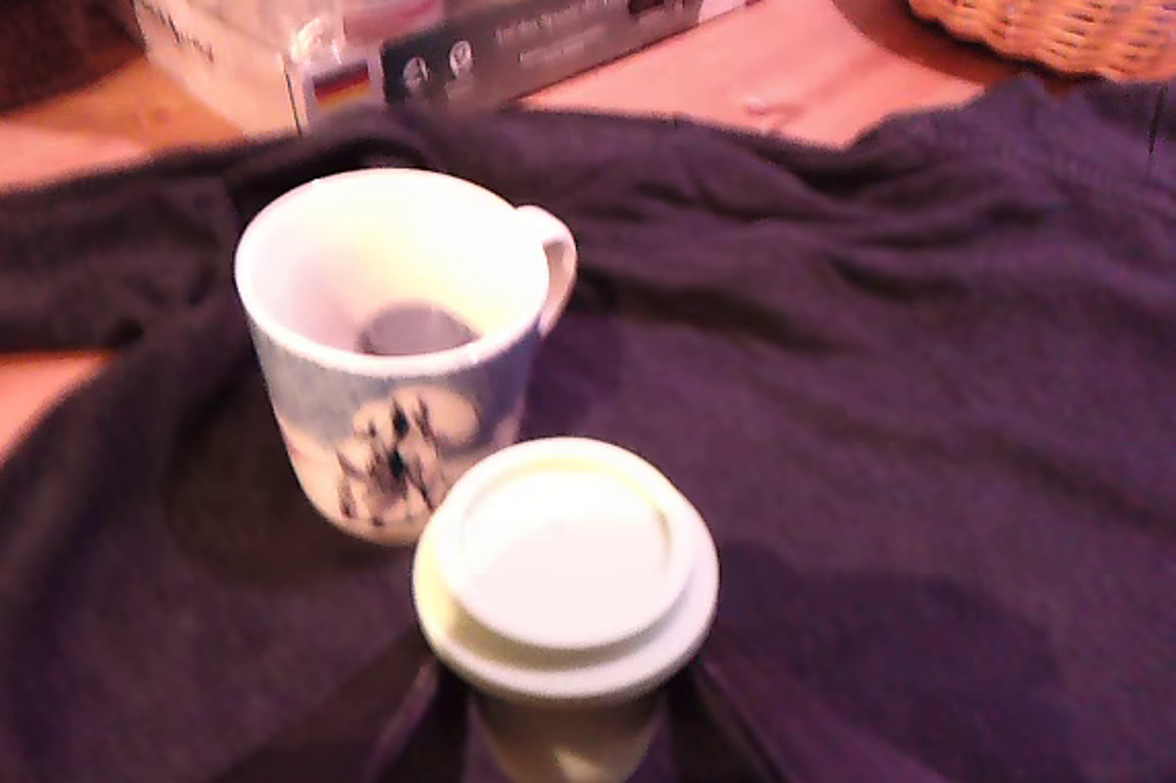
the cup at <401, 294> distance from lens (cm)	28.5
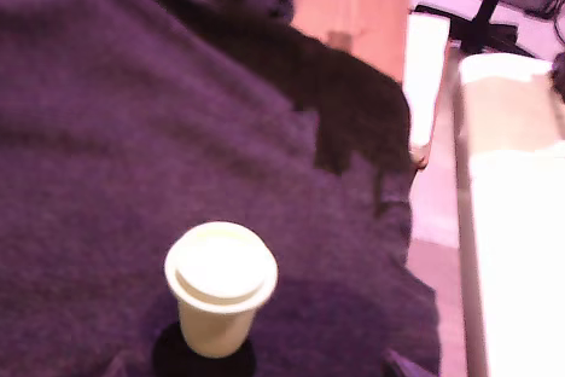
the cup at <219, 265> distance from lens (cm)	17.5
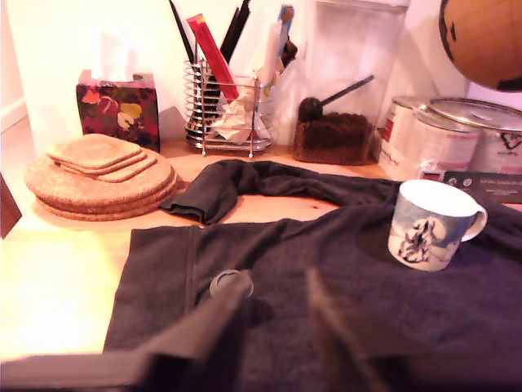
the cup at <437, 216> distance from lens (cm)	39.0
